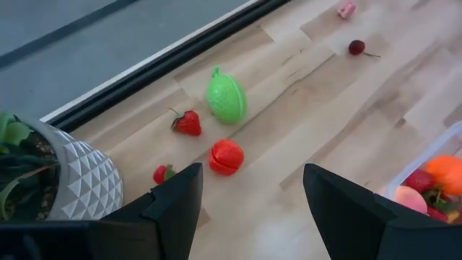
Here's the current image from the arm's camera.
(1) If you set aside whichever of the tiny red strawberry at <164, 172> and the potted plant at <61, 180> is farther from the camera, is the tiny red strawberry at <164, 172> what remains?
Solution: no
(2) From the camera's view, can you rule out the tiny red strawberry at <164, 172> being to the right of the potted plant at <61, 180>?
Solution: no
(3) Is the x-value of the potted plant at <61, 180> larger than that of the tiny red strawberry at <164, 172> in the image?
Solution: no
(4) If a function returns true when its first argument is farther from the camera, does `check(the potted plant at <61, 180>, the tiny red strawberry at <164, 172>)` return true?
Solution: no
